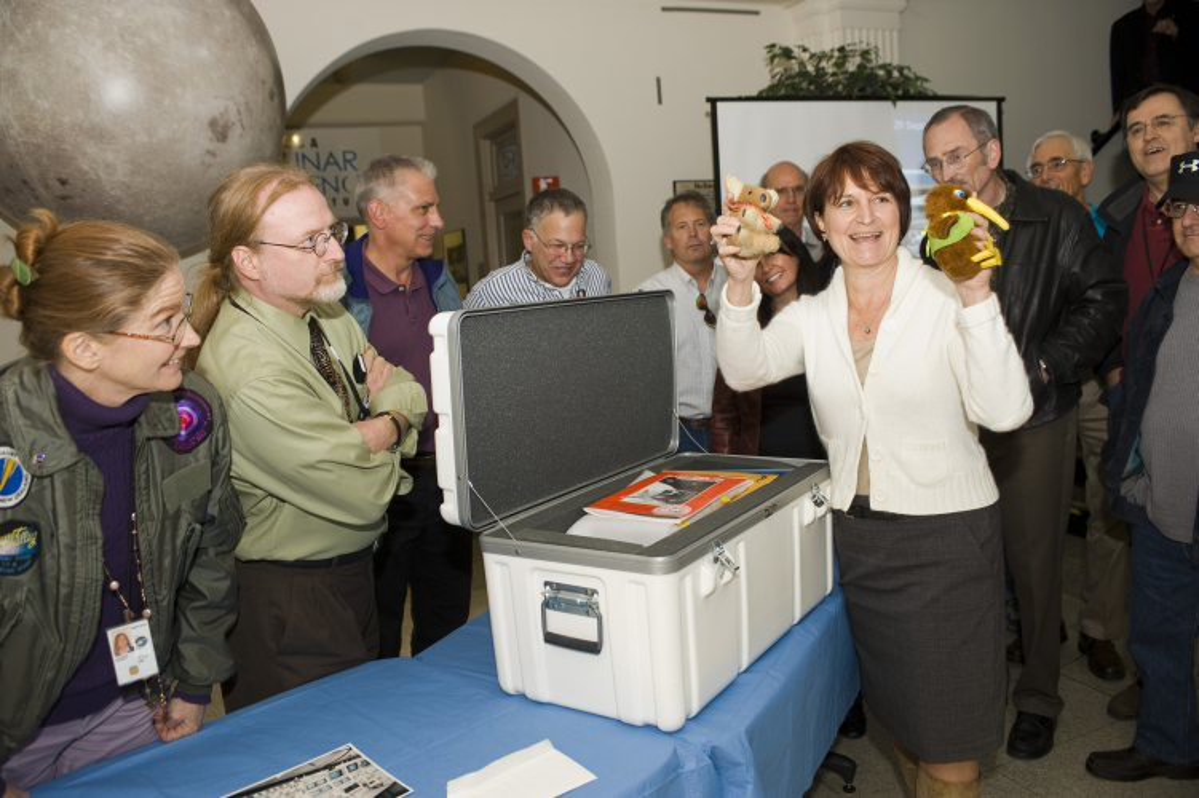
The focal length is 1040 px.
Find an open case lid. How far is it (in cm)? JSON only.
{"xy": [551, 399], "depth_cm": 199.2}
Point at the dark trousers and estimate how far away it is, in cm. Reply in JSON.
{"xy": [1036, 545], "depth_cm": 264.9}
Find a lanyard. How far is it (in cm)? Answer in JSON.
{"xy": [139, 583], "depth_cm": 173.0}
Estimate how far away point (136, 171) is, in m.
3.089
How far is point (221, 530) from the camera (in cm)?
186.3
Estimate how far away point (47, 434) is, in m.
1.582
